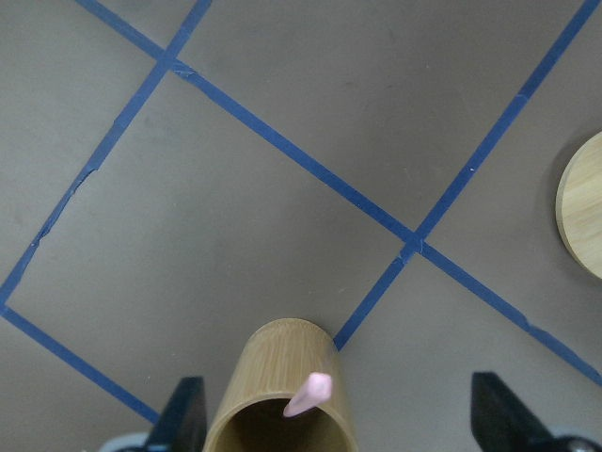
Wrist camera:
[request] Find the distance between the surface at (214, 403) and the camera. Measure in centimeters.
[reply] about 35.3 centimeters
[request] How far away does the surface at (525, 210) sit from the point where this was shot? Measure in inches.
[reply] about 13.3 inches
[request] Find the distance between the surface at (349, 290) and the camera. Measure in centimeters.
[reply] about 34.4 centimeters
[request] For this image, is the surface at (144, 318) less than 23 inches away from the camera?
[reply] yep
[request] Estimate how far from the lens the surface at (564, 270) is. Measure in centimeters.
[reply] about 34.0 centimeters
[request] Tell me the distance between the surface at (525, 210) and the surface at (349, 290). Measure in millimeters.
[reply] about 150 millimeters
